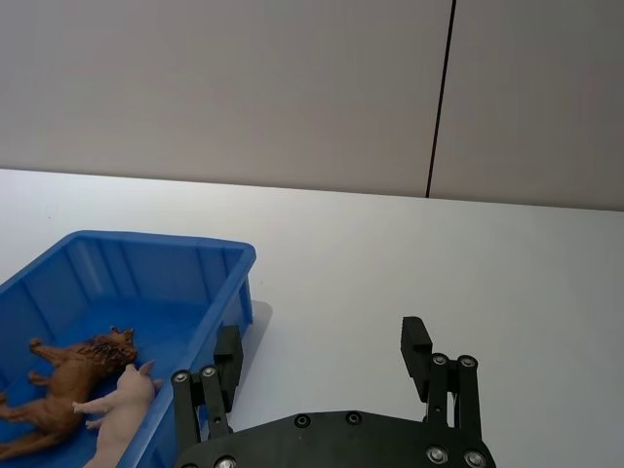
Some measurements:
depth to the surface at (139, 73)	52.7 centimetres
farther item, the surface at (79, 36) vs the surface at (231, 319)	the surface at (79, 36)
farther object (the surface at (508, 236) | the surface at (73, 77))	the surface at (73, 77)
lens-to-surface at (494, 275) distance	38.8 centimetres
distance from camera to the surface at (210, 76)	51.1 centimetres
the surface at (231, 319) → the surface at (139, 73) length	41.2 centimetres
